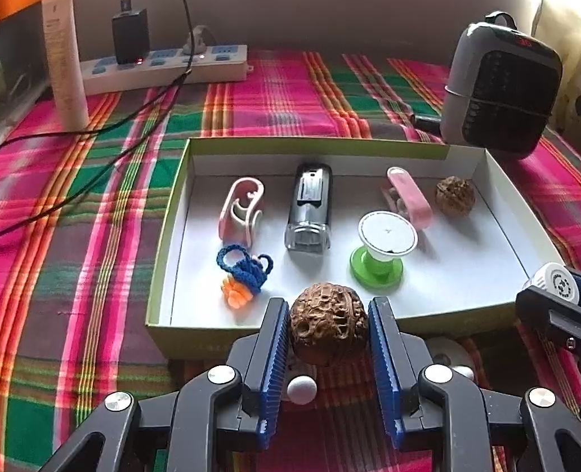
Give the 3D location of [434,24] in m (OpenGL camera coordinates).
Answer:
(0.255, 0.387, -0.509)

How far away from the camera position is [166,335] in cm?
14.2

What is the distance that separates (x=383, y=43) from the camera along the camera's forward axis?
532mm

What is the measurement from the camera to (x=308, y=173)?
234 mm

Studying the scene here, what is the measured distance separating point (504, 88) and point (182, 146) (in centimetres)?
29.2

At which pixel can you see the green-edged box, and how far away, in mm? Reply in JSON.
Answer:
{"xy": [192, 332], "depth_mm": 140}

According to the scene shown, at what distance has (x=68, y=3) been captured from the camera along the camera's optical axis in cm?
21.2

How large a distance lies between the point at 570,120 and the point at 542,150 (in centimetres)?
42.1

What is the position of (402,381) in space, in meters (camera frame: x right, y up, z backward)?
(0.026, -0.035, -0.075)

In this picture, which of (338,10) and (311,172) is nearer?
(311,172)

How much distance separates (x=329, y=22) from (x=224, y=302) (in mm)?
506

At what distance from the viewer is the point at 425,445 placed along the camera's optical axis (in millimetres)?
63

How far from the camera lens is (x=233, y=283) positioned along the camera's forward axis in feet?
0.595

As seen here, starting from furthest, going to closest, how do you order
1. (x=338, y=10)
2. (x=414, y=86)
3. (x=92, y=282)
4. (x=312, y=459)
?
(x=338, y=10) > (x=414, y=86) > (x=92, y=282) > (x=312, y=459)

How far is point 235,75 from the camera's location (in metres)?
0.380

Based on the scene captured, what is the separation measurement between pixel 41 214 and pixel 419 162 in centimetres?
29.8

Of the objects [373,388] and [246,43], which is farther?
[246,43]

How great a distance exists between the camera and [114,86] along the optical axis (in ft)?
1.187

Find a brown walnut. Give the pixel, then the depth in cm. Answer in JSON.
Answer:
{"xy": [328, 330], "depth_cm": 10.2}
